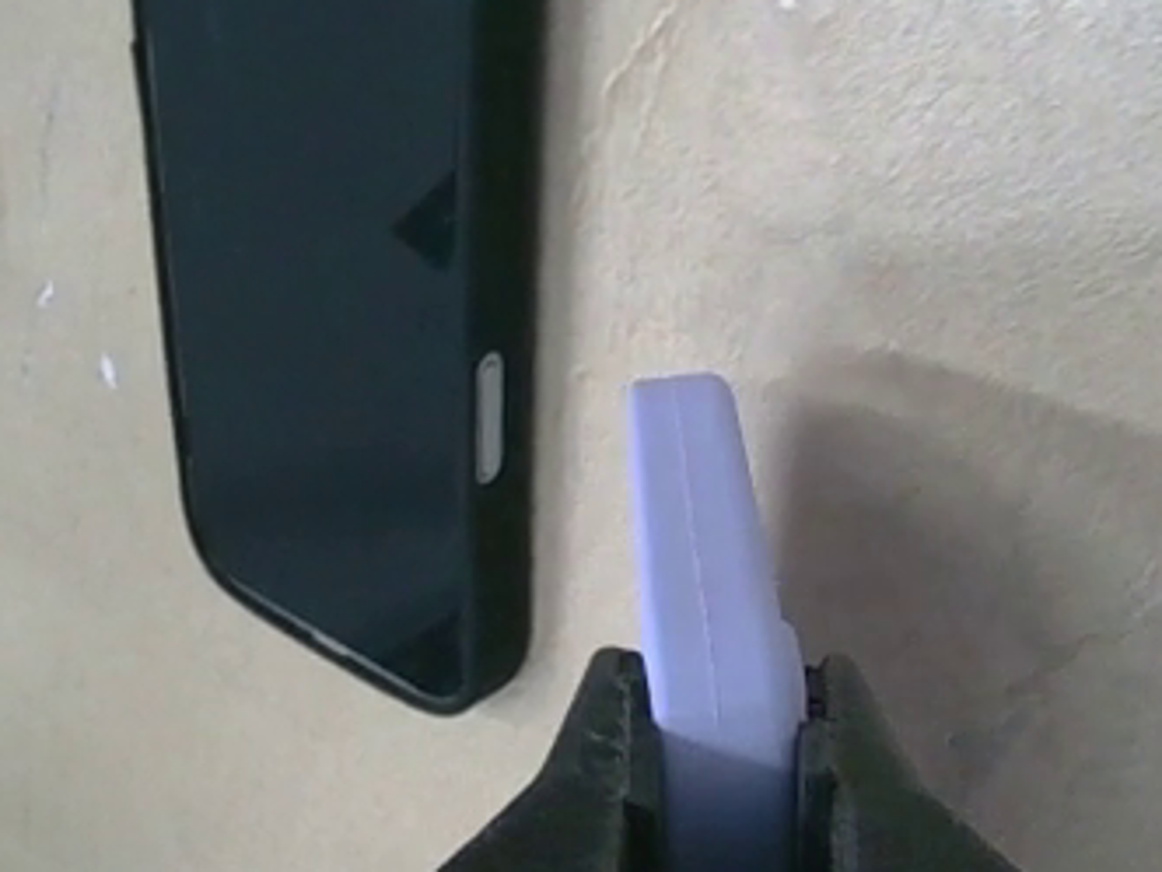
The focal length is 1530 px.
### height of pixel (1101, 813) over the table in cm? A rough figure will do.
0 cm

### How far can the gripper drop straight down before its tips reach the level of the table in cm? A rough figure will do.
4 cm

